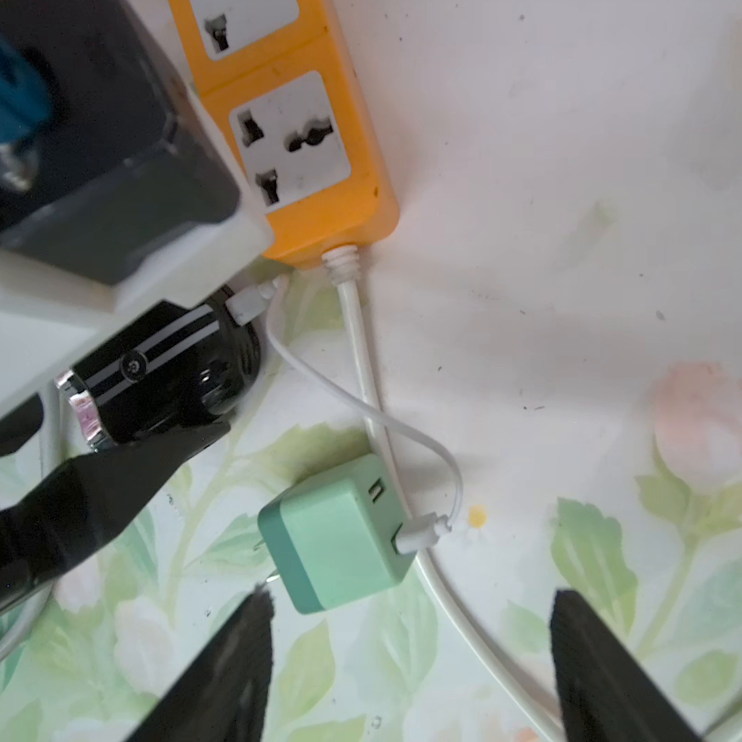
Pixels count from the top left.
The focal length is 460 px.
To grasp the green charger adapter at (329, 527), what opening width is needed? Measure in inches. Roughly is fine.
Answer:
2 inches or so.
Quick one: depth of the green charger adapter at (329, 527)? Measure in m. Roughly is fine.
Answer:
The camera is 0.16 meters from the green charger adapter at (329, 527).
